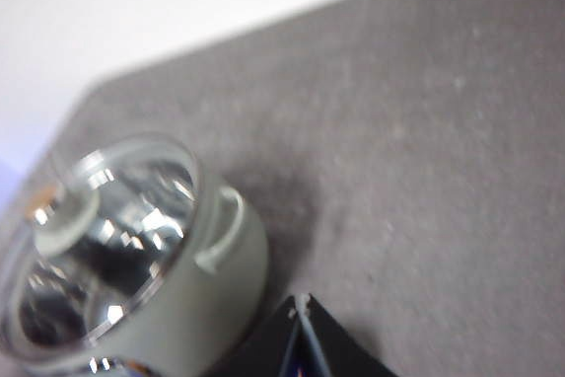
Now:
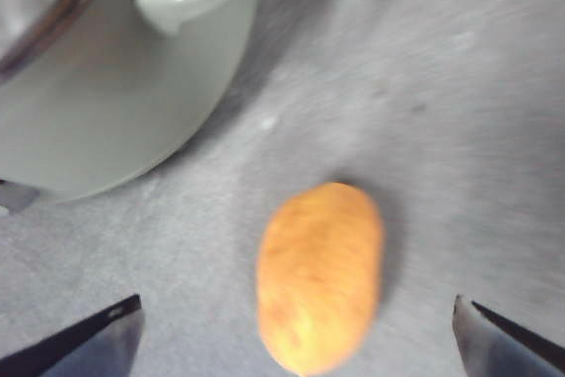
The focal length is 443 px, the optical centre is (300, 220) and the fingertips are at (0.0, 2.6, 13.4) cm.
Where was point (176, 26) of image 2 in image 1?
[214, 269]
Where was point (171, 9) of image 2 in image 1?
[211, 260]
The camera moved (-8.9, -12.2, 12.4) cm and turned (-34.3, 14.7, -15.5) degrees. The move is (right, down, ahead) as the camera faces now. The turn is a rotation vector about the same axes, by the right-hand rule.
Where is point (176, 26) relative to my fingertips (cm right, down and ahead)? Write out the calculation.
Same point in image 1: (214, 269)
Lens distortion: small
With the camera's turn undone = (214, 269) rotated by (34.3, -14.7, 15.5) degrees = (90, -76)
Disparity in y = -76 − 26 = -102 px
Pixels from centre = -76 − 220 = -296 px
Depth = (focal length × move down − pixels from centre × move ahead) / disparity = (443 × (-12.2) − (-296) × 12.4) / (-102) = (-5404.6 − (-3670.4)) / (-102) = -1734.2 / (-102) = 17.0 cm
Right of the camera = (x − centre x) × depth / focal length = (176 − 300) × 17.0 / 443 = -4.8 cm
Down from the camera = (y − centre y) × depth / focal length = (26 − 220) × 17.0 / 443 = -7.4 cm
Offset = (right, down, depth) − fingertips = (-4.8, -7.4, 17.0) − (0.0, 2.6, 13.4) = (-4.8, -10.0, 3.6) cm
Between the fingers? no
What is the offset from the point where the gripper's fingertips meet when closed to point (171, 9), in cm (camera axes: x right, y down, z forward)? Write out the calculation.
Same point in image 1: (211, 260)
Lens distortion: small
With the camera's turn undone = (211, 260) rotated by (34.3, -14.7, 15.5) degrees = (87, -91)
Disparity in y = -91 − 9 = -100 px
Pixels from centre = -91 − 220 = -311 px
Depth = (focal length × move down − pixels from centre × move ahead) / disparity = (443 × (-12.2) − (-311) × 12.4) / (-100) = (-5404.6 − (-3856.4)) / (-100) = -1548.2 / (-100) = 15.5 cm
Right of the camera = (x − centre x) × depth / focal length = (171 − 300) × 15.5 / 443 = -4.5 cm
Down from the camera = (y − centre y) × depth / focal length = (9 − 220) × 15.5 / 443 = -7.4 cm
Offset = (right, down, depth) − fingertips = (-4.5, -7.4, 15.5) − (0.0, 2.6, 13.4) = (-4.5, -10.0, 2.1) cm
Between the fingers? no
